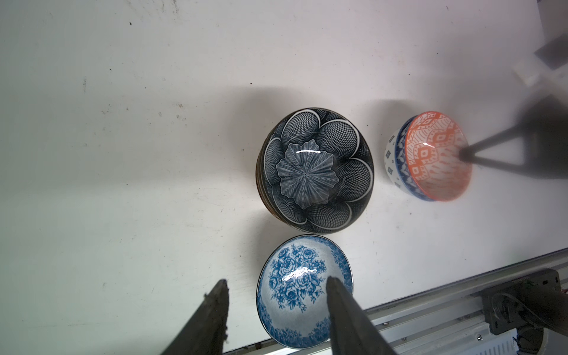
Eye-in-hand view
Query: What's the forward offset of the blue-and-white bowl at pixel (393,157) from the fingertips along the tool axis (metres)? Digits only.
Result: 0.194
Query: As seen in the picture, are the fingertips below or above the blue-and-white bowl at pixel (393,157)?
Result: Below
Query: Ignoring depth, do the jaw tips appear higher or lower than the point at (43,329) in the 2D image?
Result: Higher
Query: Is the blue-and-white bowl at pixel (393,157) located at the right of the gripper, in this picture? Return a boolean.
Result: True
